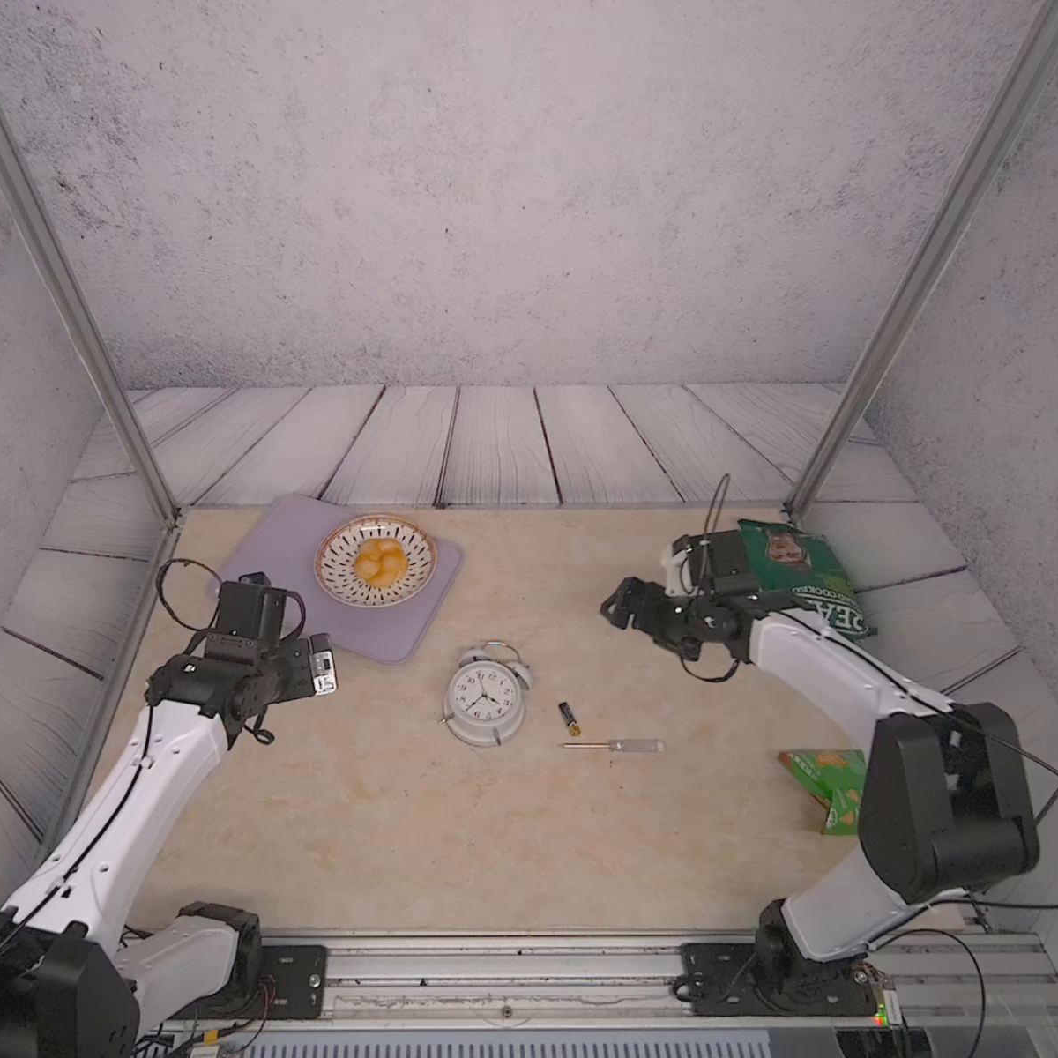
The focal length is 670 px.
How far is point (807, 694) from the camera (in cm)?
58.4
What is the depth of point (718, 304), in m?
0.974
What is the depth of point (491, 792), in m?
0.897
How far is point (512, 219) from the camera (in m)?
0.887
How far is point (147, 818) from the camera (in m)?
0.461
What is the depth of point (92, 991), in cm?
38.5
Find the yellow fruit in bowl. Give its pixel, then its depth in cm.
(383, 562), 110.6 cm
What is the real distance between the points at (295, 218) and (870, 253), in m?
0.788
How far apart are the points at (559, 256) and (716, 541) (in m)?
0.466
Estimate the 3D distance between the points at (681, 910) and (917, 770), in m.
0.443
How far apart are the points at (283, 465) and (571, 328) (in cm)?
55.1
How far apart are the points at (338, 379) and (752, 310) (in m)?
0.637
